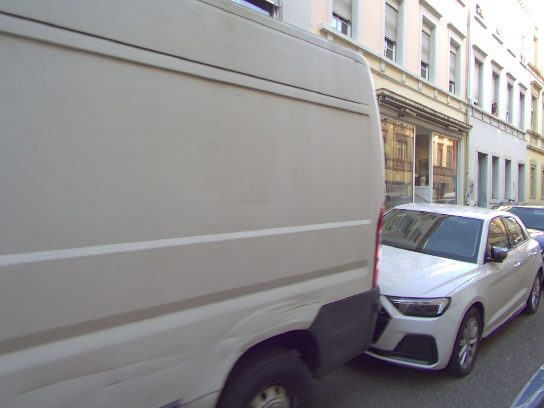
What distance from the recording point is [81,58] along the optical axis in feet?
3.72

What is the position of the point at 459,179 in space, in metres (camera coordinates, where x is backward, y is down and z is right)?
(-12.62, -0.89, 7.13)

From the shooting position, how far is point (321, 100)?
5.38ft

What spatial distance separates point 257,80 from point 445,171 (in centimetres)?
1407

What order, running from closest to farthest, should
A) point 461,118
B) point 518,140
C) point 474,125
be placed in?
point 461,118, point 474,125, point 518,140

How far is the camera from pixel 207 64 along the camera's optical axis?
1.29 metres

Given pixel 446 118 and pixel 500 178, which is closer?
pixel 446 118

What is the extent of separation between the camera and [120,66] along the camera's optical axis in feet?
3.81

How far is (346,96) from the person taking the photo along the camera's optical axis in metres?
1.73

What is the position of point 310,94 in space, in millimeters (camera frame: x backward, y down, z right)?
(-1578, -498, 183)

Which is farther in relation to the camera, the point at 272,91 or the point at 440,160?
the point at 440,160

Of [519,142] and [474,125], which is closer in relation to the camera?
[474,125]

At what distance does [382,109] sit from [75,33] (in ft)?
6.17

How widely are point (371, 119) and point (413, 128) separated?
30.6 feet

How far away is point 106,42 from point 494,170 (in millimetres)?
18094

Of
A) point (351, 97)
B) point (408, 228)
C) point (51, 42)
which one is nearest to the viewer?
point (51, 42)

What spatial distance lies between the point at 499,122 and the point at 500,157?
154 cm

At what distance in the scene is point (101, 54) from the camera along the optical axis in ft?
4.19

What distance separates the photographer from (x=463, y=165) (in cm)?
1272

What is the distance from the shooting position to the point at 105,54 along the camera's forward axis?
1.14 m

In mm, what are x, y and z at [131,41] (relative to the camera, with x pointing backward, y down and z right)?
(-1329, -611, -547)

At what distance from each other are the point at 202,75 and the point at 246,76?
206mm

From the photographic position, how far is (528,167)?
60.0ft
